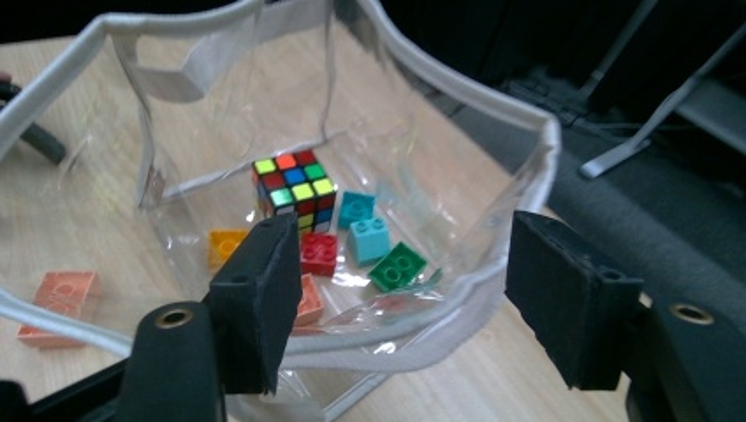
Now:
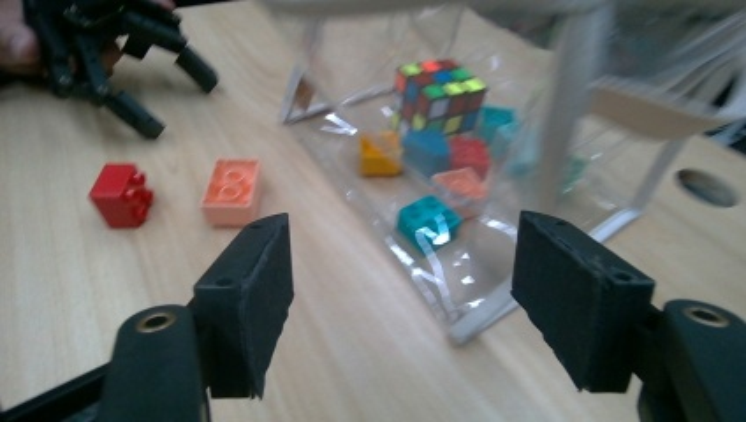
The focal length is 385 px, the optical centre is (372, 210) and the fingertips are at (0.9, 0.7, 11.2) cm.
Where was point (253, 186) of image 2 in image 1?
[86, 298]
